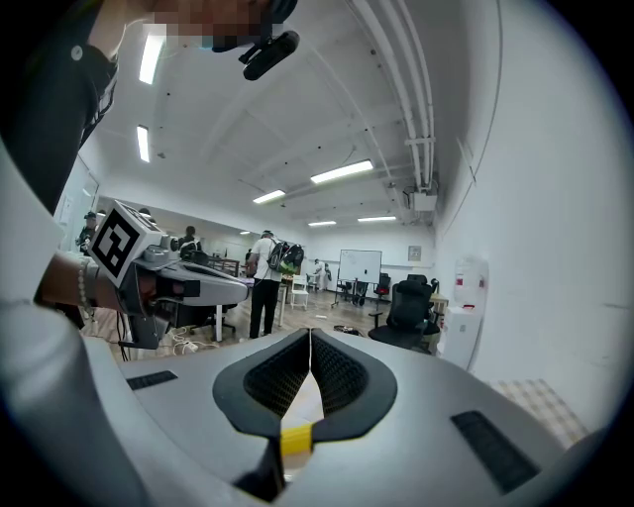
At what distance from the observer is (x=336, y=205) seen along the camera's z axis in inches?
196.88

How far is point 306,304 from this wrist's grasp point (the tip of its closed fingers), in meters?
3.959

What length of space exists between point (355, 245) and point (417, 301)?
14.199 feet

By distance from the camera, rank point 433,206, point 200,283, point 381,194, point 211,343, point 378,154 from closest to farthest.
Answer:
point 200,283 → point 211,343 → point 378,154 → point 433,206 → point 381,194

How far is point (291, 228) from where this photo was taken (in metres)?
5.939

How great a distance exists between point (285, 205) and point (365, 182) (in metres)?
3.088

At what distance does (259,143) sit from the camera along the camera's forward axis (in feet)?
9.029

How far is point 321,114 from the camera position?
6.599 ft

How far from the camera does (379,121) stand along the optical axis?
6.293ft

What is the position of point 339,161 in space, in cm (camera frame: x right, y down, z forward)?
(53.9, -203.3, 306.9)

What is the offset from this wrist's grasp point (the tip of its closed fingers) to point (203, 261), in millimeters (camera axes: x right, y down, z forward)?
(-1334, 70, 1445)

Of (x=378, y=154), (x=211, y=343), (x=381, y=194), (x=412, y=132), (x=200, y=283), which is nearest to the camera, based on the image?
(x=200, y=283)

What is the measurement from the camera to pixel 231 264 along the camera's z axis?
4.969 meters

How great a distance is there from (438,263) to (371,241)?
8.147 ft

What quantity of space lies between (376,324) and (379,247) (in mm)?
4170

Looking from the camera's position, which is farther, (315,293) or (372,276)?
(315,293)

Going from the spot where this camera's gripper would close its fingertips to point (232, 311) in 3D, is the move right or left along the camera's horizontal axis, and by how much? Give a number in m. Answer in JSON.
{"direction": "left", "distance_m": 1.675}

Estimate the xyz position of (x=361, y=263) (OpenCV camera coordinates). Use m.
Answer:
(1.262, 0.339, 4.034)

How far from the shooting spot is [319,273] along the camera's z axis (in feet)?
17.285

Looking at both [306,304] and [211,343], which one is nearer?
[211,343]

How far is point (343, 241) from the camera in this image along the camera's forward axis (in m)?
5.898

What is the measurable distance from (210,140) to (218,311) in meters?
3.698

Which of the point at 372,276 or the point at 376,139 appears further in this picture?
the point at 372,276

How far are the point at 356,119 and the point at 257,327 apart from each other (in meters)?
3.562

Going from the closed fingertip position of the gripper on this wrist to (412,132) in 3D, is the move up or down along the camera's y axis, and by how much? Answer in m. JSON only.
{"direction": "up", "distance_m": 1.468}

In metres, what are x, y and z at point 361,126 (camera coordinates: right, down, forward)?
(0.798, -2.198, 2.108)

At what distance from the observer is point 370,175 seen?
10.577ft
